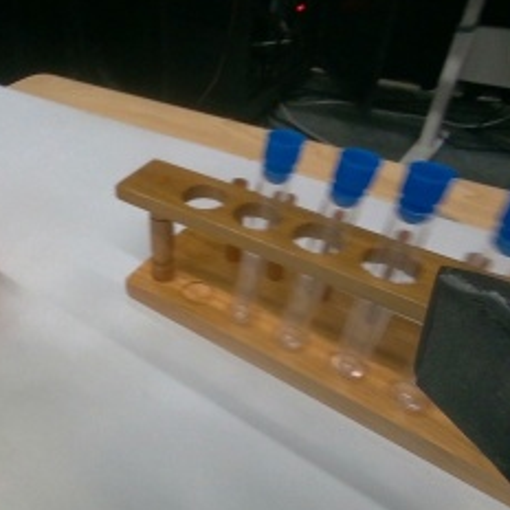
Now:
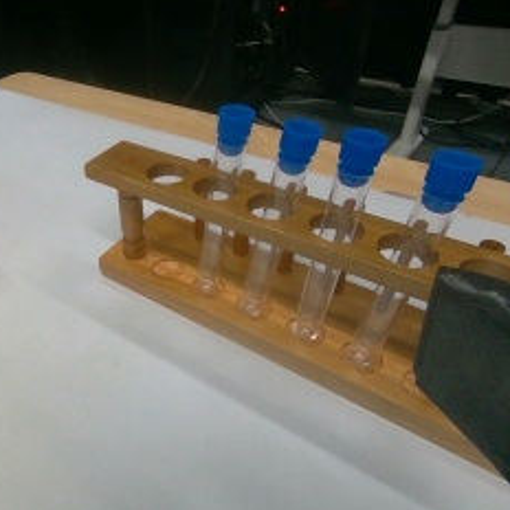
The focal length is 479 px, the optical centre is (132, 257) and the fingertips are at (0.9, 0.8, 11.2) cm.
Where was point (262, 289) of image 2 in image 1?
[302, 319]
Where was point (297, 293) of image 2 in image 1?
[339, 325]
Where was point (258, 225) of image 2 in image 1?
[304, 259]
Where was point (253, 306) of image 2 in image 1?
[291, 337]
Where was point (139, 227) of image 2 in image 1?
[170, 249]
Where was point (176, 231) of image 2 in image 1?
[206, 251]
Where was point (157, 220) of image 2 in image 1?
[185, 239]
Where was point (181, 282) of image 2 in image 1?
[213, 308]
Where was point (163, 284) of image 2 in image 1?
[194, 309]
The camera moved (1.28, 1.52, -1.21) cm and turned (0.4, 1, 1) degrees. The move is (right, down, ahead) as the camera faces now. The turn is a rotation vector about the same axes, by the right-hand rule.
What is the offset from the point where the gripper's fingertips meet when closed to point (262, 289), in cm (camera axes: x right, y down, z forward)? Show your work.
Same point in image 1: (302, 319)
Lens distortion: small
With the camera's turn undone = (302, 319) rotated by (-0.4, -1, -1) degrees = (294, 319)
Disparity in x = 294 - 262 = 32 px
Pixels from centre = 294 - 132 = 162 px
Depth = (focal length * move right - pixels from centre * move ahead) / disparity = (479 * 1.28 - 162 * (-1.21)) / 32 = (613.12 - (-196.02)) / 32 = 809.14 / 32 = 25.3 cm
Right of the camera = (x - centre x) * depth / focal length = (262 - 132) * 25.3 / 479 = 6.9 cm
Down from the camera = (y - centre y) * depth / focal length = (289 - 257) * 25.3 / 479 = 1.7 cm
From the fingertips = (right, down, depth) - fingertips = (6.9, 1.7, 25.3) - (0.9, 0.8, 11.2) = (6.0, 0.9, 14.1) cm
Would the fingertips close on that exact spot? no
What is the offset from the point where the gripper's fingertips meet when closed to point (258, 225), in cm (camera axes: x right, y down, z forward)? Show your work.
Same point in image 1: (304, 259)
Lens distortion: small
With the camera's turn undone = (304, 259) rotated by (-0.4, -1, -1) degrees = (295, 259)
Disparity in x = 295 - 258 = 37 px
Pixels from centre = 295 - 132 = 163 px
Depth = (focal length * move right - pixels from centre * move ahead) / disparity = (479 * 1.28 - 163 * (-1.21)) / 37 = (613.12 - (-197.23)) / 37 = 810.35 / 37 = 21.9 cm
Right of the camera = (x - centre x) * depth / focal length = (258 - 132) * 21.9 / 479 = 5.8 cm
Down from the camera = (y - centre y) * depth / focal length = (225 - 257) * 21.9 / 479 = -1.5 cm
From the fingertips = (right, down, depth) - fingertips = (5.8, -1.5, 21.9) - (0.9, 0.8, 11.2) = (4.9, -2.3, 10.7) cm
Would the fingertips close on that exact spot? no
